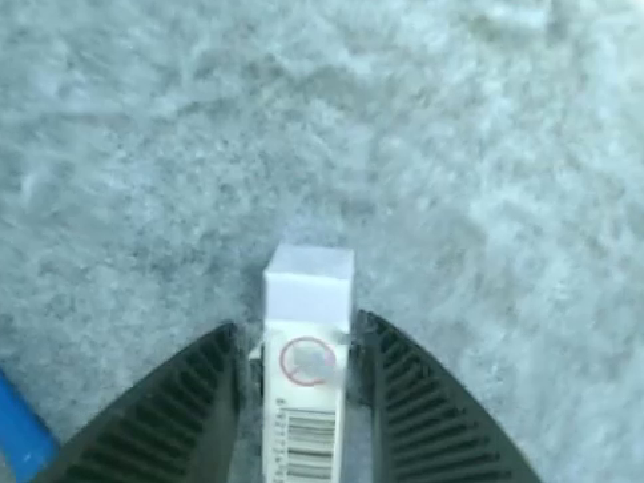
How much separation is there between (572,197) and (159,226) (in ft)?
0.258

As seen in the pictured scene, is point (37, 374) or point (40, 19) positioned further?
point (37, 374)

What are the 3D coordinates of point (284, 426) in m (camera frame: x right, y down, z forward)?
(-0.007, 0.034, 0.112)

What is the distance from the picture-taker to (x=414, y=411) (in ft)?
0.322

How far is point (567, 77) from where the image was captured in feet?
0.346

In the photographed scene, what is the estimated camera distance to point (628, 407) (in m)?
0.130

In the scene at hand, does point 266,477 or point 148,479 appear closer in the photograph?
point 148,479

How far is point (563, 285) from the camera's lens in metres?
0.120

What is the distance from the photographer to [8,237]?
0.116m

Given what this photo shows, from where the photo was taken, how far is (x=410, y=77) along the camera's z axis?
0.346ft

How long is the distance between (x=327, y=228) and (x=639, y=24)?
2.54 inches

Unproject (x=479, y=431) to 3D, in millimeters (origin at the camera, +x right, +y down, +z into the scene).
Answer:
(24, 29, 94)

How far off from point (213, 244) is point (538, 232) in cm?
6.3

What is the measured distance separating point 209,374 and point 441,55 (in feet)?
0.229

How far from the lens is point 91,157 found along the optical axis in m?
0.111

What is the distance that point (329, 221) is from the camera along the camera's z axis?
11.5 cm

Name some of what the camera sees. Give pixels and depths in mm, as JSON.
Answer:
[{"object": "narrow white barcoded box", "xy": [306, 378], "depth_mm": 108}]
